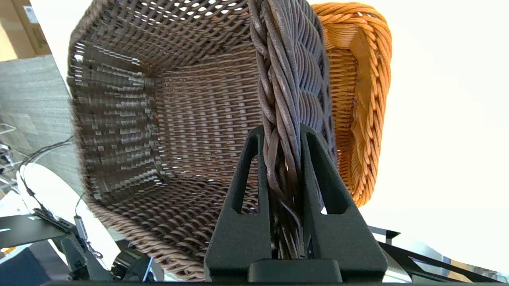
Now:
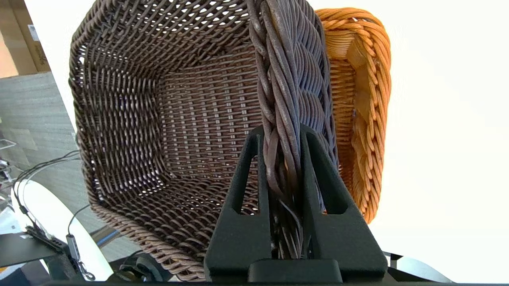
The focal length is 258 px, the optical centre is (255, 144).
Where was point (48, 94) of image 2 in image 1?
[47, 78]
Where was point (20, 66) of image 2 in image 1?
[18, 49]
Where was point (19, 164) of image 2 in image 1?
[20, 148]
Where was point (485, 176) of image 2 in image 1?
[476, 158]
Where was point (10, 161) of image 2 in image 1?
[11, 146]
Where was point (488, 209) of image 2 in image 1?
[477, 189]
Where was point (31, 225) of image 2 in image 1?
[38, 207]
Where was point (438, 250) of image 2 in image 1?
[430, 227]
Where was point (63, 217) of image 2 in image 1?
[70, 198]
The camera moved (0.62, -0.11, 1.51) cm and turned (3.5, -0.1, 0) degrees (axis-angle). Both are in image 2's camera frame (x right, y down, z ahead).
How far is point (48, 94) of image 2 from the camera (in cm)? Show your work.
In image 1: (47, 78)
Lens distortion: small
Without the rotation = (47, 78) rotated by (-3.5, 0.1, 0) degrees = (51, 95)
Disparity in x = 51 − 48 = 3 px, too small to triangulate
Depth by eye ≈ 225.6 cm
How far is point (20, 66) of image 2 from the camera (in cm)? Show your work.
In image 1: (18, 49)
Lens distortion: small
Without the rotation = (18, 49) rotated by (-3.5, 0.1, 0) degrees = (24, 67)
Disparity in x = 24 − 20 = 4 px, too small to triangulate
Depth by eye ≈ 109.7 cm
